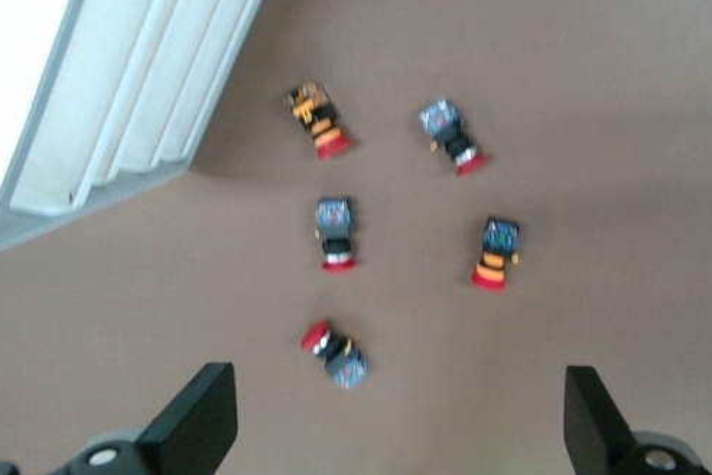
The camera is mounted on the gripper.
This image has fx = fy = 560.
### What planar move lines the claw up with the white slotted rack at (129, 49), no forward motion in centimetres? Use a full sentence.
To face the white slotted rack at (129, 49) head-on, the hand should translate 20.7 centimeters to the left and 13.9 centimeters up.

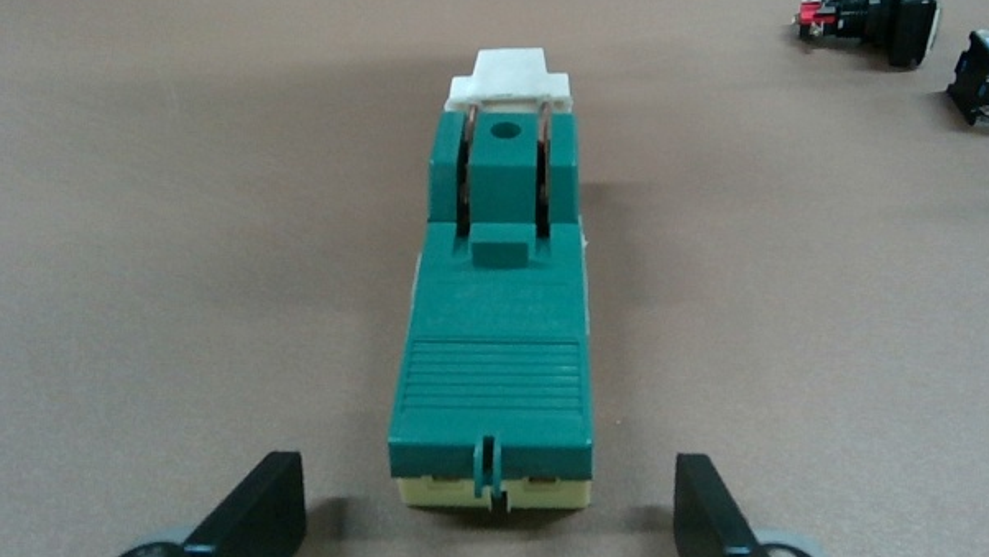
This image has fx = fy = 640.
### What planar move lines the claw up with the switch at (496, 344), no forward motion in centimetres? Use a full sentence.
To face the switch at (496, 344) head-on, the hand should translate 0.2 centimeters to the right and 4.2 centimeters up.

